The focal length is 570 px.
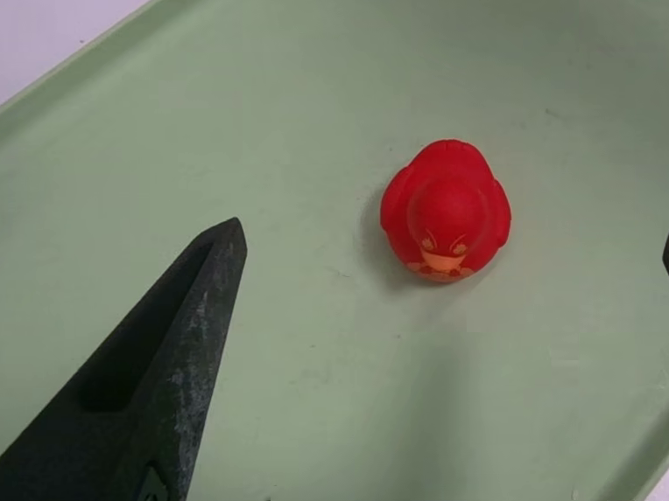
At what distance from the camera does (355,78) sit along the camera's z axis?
0.794ft

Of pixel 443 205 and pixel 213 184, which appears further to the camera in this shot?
pixel 213 184

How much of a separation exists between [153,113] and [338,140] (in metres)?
0.08

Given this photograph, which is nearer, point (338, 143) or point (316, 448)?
point (316, 448)

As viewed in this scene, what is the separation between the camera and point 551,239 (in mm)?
208

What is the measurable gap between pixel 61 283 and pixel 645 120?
23.9 cm

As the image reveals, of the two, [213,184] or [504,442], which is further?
[213,184]

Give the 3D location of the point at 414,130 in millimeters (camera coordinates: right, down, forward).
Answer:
(33, -49, 230)

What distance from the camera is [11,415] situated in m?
0.21

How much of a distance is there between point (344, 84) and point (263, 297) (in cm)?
9.7

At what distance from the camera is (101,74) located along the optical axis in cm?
25.4

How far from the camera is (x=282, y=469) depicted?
0.19 metres

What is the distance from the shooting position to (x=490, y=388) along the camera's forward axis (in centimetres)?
19.2

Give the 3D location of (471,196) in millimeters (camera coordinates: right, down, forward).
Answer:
(43, -17, 174)

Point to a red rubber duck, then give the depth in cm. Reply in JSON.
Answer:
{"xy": [446, 210], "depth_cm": 17.2}

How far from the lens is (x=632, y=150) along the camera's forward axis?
21.6 centimetres

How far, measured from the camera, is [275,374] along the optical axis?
0.20m

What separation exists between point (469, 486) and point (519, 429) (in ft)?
0.08
